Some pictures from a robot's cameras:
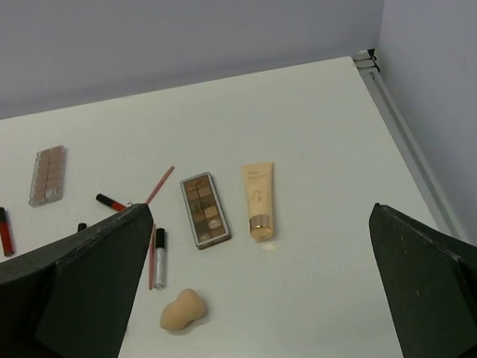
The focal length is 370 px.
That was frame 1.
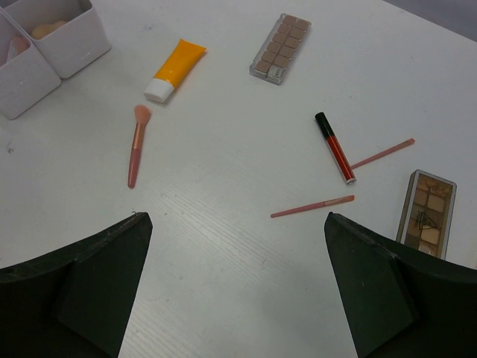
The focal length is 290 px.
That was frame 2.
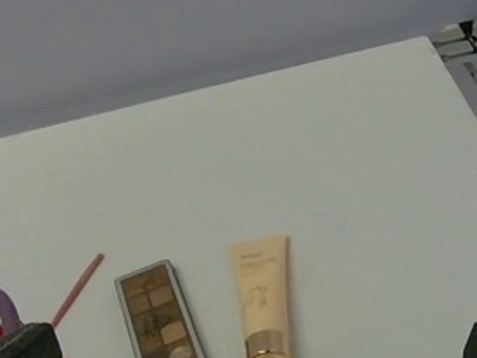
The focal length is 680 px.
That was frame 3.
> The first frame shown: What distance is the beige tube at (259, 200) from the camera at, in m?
roughly 0.534 m
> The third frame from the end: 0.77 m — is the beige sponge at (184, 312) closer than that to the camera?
yes
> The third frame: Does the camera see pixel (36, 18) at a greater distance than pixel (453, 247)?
yes
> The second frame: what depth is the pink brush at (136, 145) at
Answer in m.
roughly 0.379 m
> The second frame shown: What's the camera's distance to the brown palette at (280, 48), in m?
roughly 0.439 m
